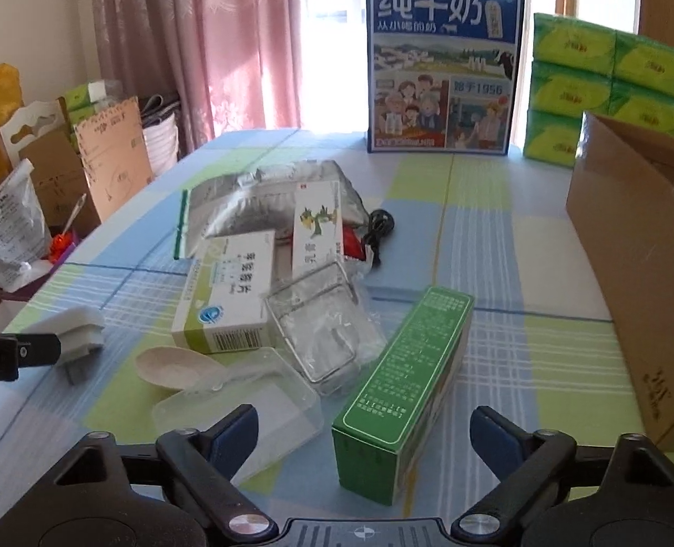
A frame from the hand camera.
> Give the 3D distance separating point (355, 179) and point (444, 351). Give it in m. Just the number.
0.354
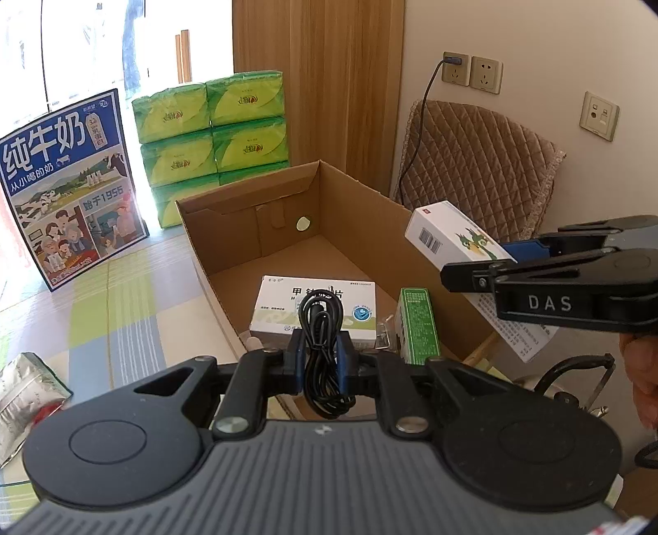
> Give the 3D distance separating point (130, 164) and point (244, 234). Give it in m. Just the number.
0.244
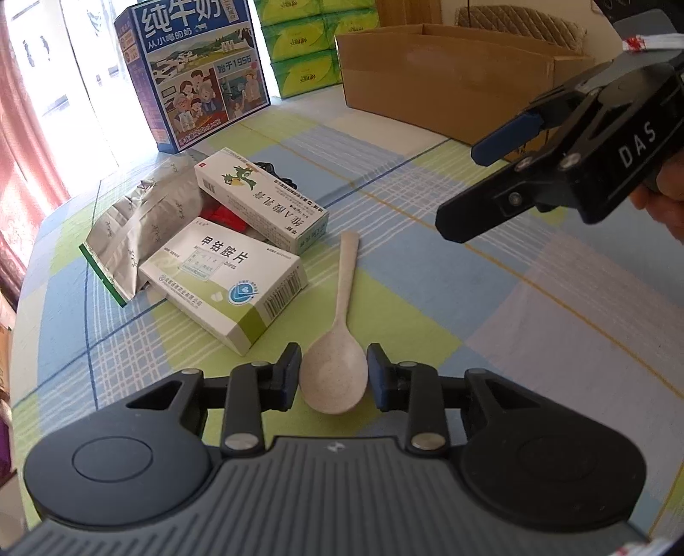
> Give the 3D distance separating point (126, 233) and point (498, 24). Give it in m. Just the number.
1.031
